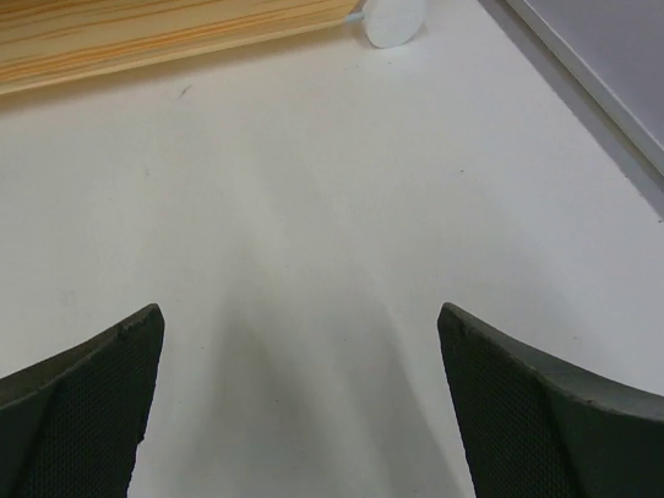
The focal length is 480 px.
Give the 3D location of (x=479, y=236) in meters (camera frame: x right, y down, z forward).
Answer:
(0.067, -0.006, 0.221)

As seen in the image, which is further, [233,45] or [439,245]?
[233,45]

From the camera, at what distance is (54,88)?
0.248m

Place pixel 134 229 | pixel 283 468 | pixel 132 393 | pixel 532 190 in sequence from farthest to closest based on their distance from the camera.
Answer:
1. pixel 532 190
2. pixel 134 229
3. pixel 283 468
4. pixel 132 393

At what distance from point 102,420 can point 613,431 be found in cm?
9.6

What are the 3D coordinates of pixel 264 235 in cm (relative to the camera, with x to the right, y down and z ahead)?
(-3.1, -0.6, 21.4)

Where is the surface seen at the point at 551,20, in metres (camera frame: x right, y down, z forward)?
(0.160, -0.167, 0.356)

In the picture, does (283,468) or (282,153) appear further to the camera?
(282,153)

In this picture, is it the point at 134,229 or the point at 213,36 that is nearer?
the point at 134,229

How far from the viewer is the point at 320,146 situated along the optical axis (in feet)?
0.792

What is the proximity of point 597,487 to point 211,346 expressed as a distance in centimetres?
14.5

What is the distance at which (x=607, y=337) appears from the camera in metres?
0.201

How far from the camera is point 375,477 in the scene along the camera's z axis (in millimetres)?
169

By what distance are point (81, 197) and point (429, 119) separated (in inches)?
7.01

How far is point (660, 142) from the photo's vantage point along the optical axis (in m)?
0.293

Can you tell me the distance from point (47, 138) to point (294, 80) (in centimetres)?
13.2

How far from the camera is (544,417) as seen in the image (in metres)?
0.087

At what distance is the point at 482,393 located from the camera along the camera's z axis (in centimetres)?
11.7

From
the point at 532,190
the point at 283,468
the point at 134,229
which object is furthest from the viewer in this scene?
the point at 532,190

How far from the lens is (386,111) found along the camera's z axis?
0.256 metres

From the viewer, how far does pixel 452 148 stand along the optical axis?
0.808 feet

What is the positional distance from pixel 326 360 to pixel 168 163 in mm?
123

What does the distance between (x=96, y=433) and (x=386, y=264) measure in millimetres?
139
